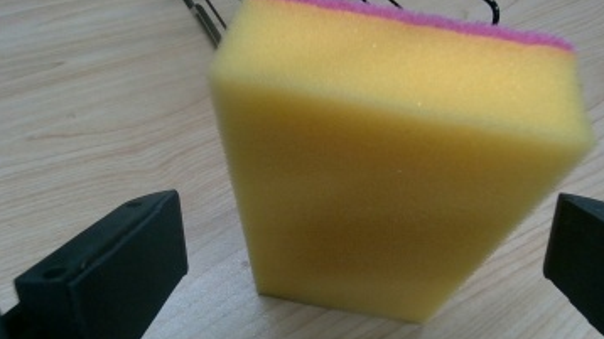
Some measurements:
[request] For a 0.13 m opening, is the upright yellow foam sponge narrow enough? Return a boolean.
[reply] true
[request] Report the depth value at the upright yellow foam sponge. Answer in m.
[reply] 0.072
